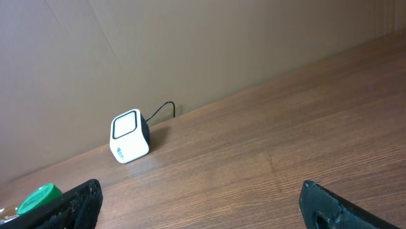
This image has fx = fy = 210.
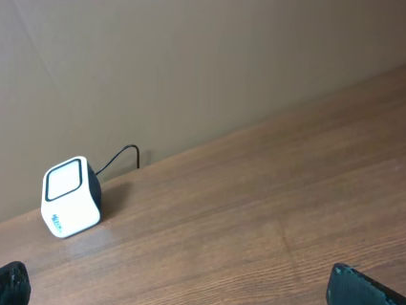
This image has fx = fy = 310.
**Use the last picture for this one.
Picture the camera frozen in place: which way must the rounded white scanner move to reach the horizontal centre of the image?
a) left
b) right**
b) right

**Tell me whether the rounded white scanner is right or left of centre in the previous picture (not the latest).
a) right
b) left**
b) left

